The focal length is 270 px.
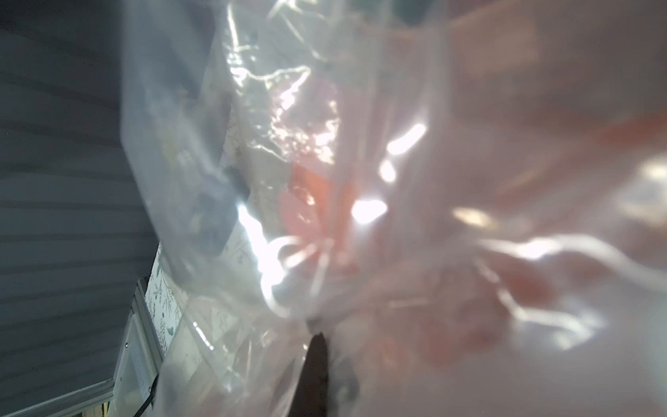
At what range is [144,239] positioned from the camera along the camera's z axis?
0.52 metres

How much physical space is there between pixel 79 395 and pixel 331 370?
0.81 meters

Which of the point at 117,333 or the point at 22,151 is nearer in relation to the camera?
the point at 22,151

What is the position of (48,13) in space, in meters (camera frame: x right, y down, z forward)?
(-0.344, -0.220, 0.310)

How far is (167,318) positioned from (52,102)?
0.34m

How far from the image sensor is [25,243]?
403 millimetres

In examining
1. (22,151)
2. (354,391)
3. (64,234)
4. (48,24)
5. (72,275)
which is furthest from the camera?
(72,275)

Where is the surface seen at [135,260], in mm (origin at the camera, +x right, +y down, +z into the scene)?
(-395, 95, 531)

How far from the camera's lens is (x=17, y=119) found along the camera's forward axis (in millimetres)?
336

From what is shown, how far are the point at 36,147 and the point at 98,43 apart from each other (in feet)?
0.52

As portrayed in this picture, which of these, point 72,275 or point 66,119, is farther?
point 72,275

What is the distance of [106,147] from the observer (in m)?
0.41

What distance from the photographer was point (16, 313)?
0.44 metres

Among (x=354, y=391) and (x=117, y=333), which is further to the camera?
(x=117, y=333)

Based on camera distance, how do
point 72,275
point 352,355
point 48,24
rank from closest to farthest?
point 352,355 < point 48,24 < point 72,275

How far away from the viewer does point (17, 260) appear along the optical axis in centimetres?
40.5

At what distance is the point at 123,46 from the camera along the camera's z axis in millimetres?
369

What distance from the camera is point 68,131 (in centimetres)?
37.4

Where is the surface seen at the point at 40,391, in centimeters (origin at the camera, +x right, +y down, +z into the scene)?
(-57.8, 33.5, 53.1)

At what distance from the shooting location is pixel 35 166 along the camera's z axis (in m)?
0.37

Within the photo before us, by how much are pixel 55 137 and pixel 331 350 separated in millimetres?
500

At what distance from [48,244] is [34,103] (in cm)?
21.0

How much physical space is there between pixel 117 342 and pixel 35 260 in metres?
0.26
